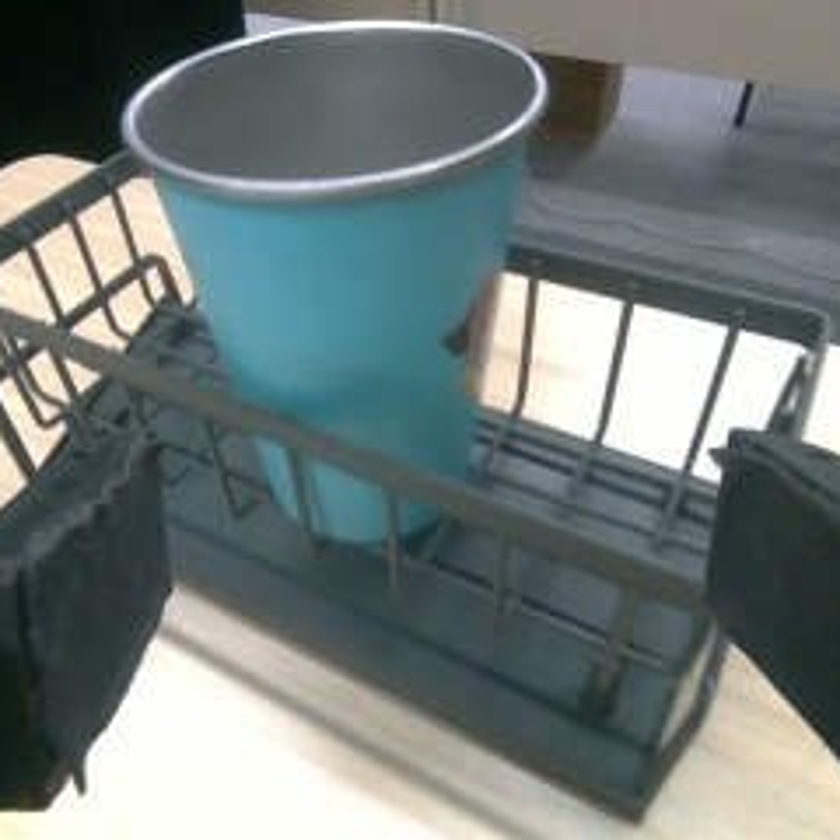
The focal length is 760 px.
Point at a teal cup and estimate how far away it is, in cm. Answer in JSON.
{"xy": [327, 138], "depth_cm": 20.5}
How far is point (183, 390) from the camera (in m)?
0.185
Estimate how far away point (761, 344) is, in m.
0.340
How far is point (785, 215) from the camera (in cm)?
160.6
